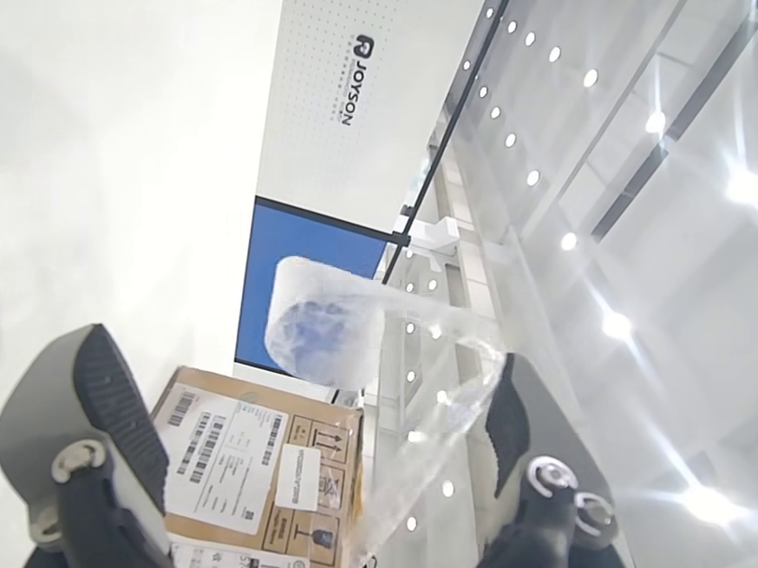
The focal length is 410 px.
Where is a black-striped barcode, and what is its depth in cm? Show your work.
Pixel: (218, 420)
Endpoints: (192, 483), (221, 416)
Size in the image = √((221 − 192)² + (483 − 416)²) = 73 px
Actual size ≈ 5.3 cm
Distance from the camera = focal length × actual size ÷ size in the image = 410 × 5.3 ÷ 73 = 29.8 cm
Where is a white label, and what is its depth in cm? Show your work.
Pixel: (299, 464)
Endpoints: (296, 509), (301, 446)
Size in the image = √((301 − 296)² + (509 − 446)²) = 63 px
Actual size ≈ 4.6 cm
Distance from the camera = focal length × actual size ÷ size in the image = 410 × 4.6 ÷ 63 = 29.9 cm
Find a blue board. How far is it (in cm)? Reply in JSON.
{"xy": [280, 235], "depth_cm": 265.1}
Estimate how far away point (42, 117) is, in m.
0.125
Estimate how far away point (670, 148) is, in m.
4.320
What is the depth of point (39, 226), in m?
0.138
